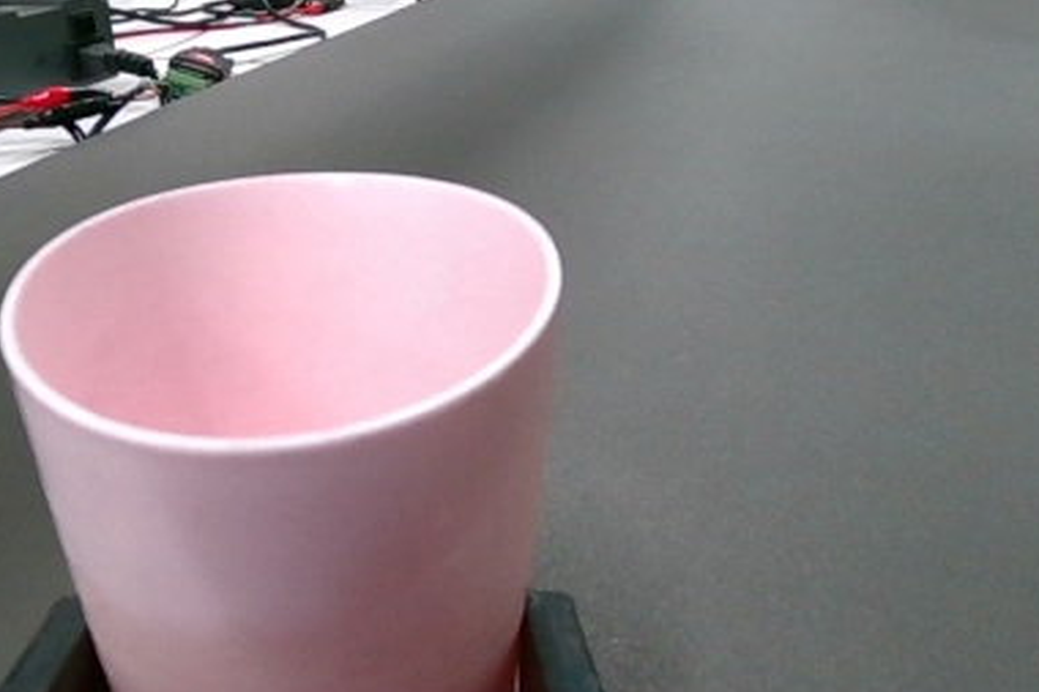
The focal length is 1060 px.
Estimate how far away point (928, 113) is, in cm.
49.9
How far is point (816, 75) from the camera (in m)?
0.58
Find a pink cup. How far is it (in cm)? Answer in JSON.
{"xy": [282, 378], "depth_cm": 16.3}
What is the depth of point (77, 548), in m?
0.12
